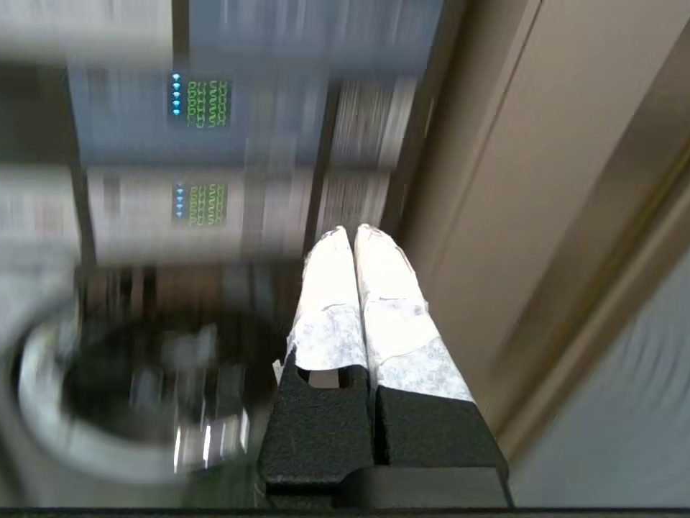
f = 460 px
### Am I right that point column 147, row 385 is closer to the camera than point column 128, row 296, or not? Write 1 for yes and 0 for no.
0

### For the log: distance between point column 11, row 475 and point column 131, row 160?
about 66.1 cm

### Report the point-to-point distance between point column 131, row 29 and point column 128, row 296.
about 34.1 cm

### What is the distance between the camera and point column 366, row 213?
about 68.4 cm

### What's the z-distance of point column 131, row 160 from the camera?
about 51.7 cm

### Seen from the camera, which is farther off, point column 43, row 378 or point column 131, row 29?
point column 43, row 378

